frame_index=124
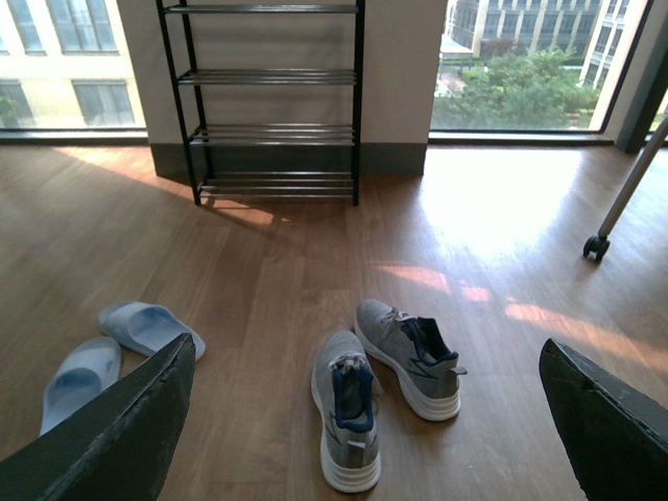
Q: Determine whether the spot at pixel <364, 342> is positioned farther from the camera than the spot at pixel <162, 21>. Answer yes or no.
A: no
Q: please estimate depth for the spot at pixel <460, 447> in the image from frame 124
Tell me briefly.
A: Roughly 620 mm.
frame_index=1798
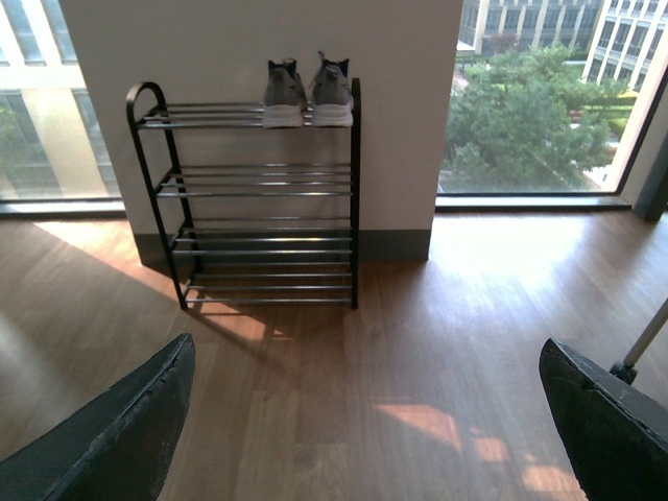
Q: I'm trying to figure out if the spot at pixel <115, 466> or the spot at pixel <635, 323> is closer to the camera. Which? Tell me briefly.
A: The closer one is the spot at pixel <115, 466>.
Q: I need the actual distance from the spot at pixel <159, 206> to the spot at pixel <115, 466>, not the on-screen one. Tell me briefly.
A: approx 1221 mm
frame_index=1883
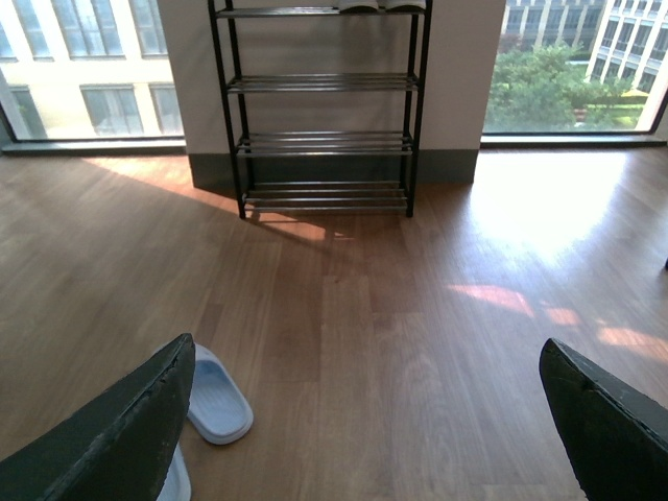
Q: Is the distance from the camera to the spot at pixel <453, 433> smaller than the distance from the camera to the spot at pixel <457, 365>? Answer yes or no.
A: yes
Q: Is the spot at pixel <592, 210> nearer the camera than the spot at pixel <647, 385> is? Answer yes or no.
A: no
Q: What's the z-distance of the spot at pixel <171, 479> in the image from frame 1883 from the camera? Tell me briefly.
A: 572 mm, roughly.
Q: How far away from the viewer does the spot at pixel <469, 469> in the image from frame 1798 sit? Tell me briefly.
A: Estimated at 748 mm.
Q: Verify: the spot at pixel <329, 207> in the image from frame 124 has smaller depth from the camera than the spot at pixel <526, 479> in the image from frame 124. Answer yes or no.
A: no
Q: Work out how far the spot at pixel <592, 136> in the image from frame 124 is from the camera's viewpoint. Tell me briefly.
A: It's roughly 1757 mm from the lens.
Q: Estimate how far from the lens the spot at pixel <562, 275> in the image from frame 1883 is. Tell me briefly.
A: The depth is 968 mm.
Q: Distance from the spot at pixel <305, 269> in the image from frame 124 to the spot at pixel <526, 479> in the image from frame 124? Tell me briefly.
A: They're about 600 mm apart.
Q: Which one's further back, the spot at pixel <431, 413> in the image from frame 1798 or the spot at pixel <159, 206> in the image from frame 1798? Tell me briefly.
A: The farther one is the spot at pixel <159, 206> in the image from frame 1798.
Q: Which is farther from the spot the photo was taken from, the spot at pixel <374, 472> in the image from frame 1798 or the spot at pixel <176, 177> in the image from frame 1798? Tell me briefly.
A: the spot at pixel <176, 177> in the image from frame 1798
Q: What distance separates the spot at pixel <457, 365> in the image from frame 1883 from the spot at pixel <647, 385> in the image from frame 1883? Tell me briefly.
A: It's about 312 mm.
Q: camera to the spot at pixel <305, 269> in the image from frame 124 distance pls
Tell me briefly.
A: Estimated at 985 mm.
